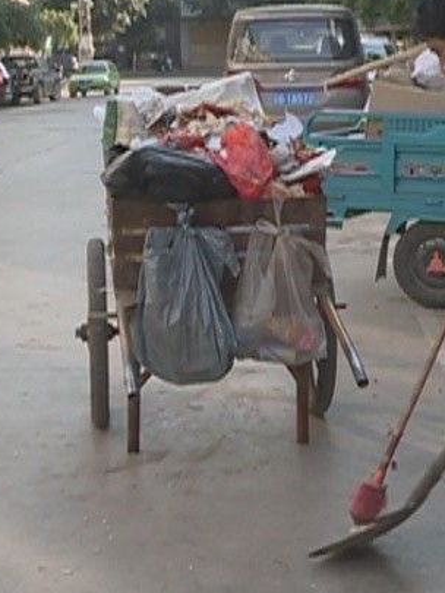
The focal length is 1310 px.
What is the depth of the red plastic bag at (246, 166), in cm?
534.4
